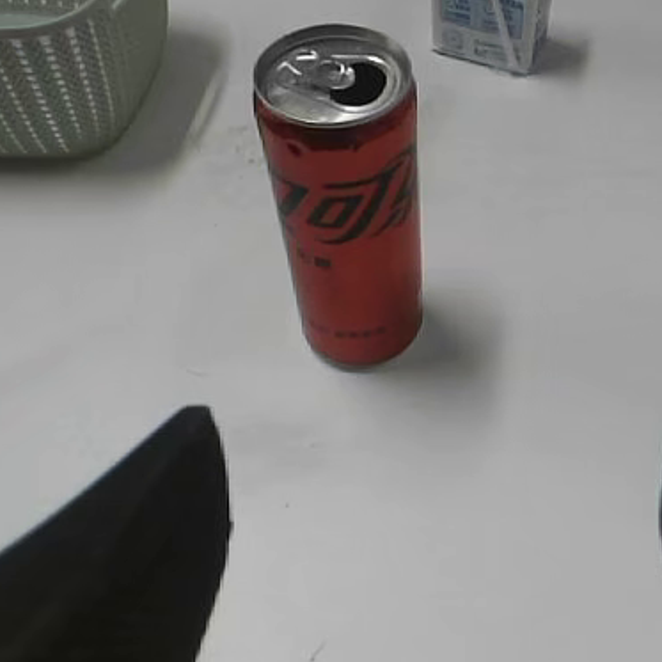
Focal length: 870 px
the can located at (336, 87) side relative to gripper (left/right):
Left.
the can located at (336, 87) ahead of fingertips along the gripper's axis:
182 mm.
